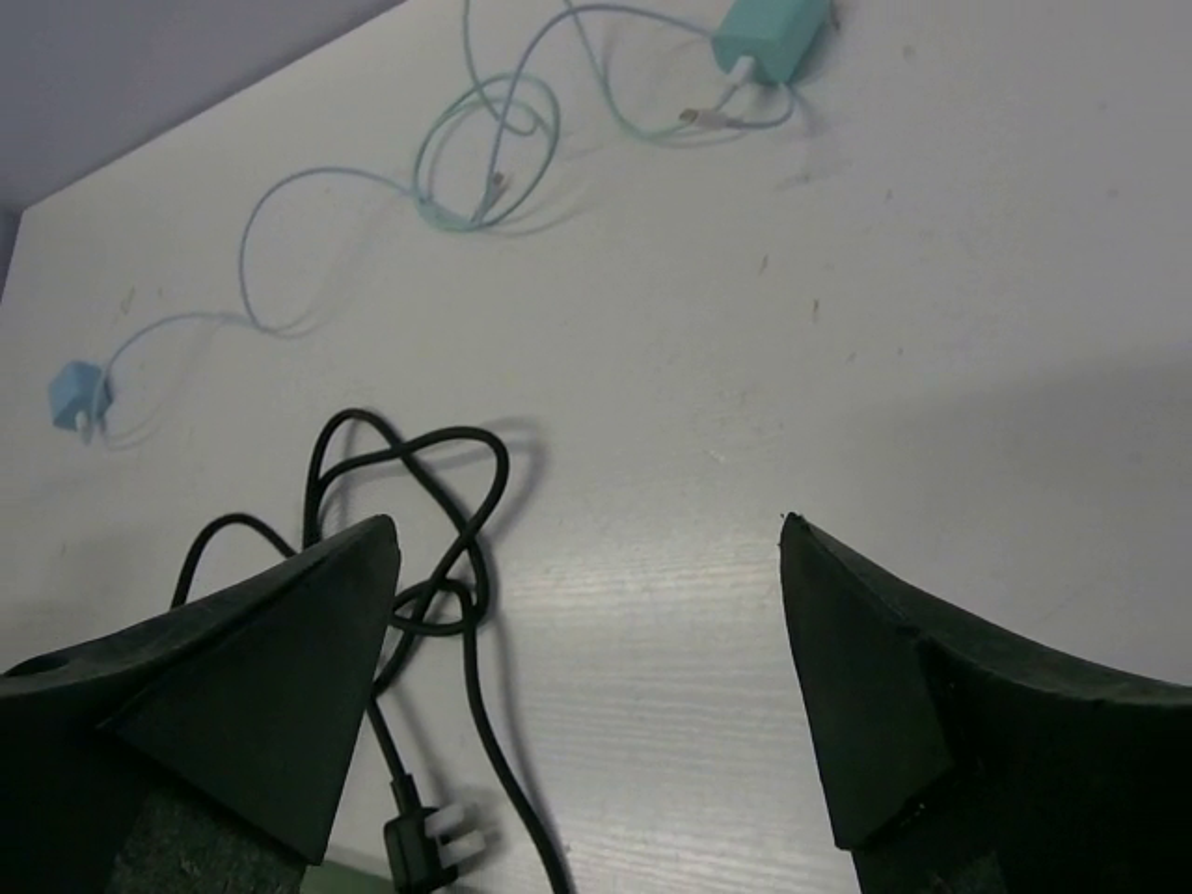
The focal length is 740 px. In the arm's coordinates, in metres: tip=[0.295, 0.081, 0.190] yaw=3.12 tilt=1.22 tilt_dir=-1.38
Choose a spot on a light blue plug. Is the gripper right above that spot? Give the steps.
Light blue plug: at (775, 32)
Where the gripper would land: (821, 599)
Gap right in the image: about 0.006 m, after correcting for the viewing angle (in raw pixels, the point is left of the landing spot)
Gap up in the image: about 0.264 m
Image right, in the arm's axes = (cos(yaw), sin(yaw)) = (cos(3.12), sin(3.12)) = (-1.000, 0.022)
Image up, in the arm's axes = (-sin(yaw), cos(yaw)) = (-0.022, -1.000)
Move = gap right * image right + gap up * image up = 0.006 * (-1.000, 0.022) + 0.264 * (-0.022, -1.000) = (-0.012, -0.264) m
New position = tip + move = (0.295, 0.081) + (-0.012, -0.264) = (0.283, -0.183) m
Length of the move = sqrt((-0.012)^2 + (-0.264)^2) = 0.264 m
Lined up (within 0.02 m)? 0.264 >= 0.02, so no
